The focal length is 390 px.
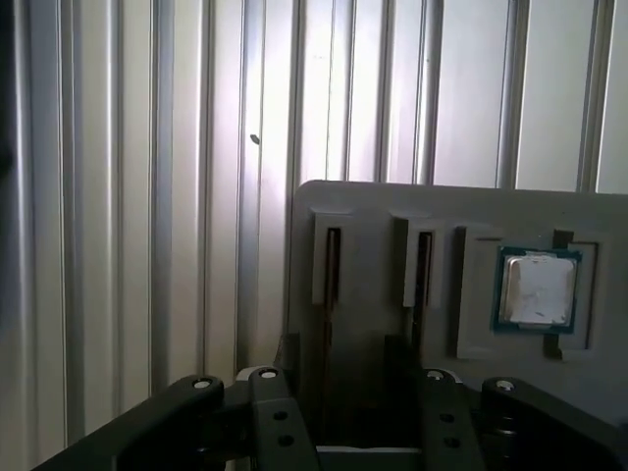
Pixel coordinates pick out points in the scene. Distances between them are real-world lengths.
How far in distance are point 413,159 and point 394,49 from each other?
50 millimetres

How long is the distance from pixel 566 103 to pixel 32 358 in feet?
0.908

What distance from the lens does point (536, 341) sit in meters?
0.179

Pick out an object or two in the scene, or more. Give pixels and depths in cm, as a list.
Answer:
- small square silver chip (537, 288): 16.5 cm
- grey holder (374, 206): 17.0 cm
- ram (331, 264): 16.2 cm

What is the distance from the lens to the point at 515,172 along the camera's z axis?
0.589ft

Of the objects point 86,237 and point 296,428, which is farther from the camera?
point 86,237

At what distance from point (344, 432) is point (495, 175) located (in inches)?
5.47

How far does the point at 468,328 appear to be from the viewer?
169mm

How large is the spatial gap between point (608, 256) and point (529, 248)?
0.036 metres

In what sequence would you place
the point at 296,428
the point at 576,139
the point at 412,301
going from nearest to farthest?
the point at 296,428 < the point at 412,301 < the point at 576,139

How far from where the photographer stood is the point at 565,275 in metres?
0.166

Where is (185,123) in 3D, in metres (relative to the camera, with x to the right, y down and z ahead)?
(-0.058, -0.053, 0.174)

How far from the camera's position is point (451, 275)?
172 mm

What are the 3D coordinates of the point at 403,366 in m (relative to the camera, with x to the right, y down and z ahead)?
(0.028, 0.040, 0.121)

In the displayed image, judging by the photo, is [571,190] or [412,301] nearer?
[412,301]

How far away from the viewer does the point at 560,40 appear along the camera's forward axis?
0.576ft

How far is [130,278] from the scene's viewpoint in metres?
0.179

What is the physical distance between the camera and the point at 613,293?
0.178m
